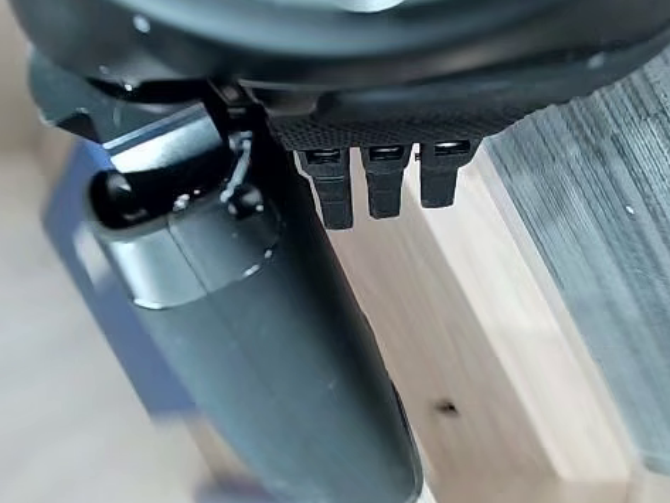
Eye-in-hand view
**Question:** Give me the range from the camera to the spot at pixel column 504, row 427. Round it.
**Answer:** 68 cm

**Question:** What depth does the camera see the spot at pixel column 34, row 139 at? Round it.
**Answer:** 50 cm

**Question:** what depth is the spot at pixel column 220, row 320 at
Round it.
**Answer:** 6 cm

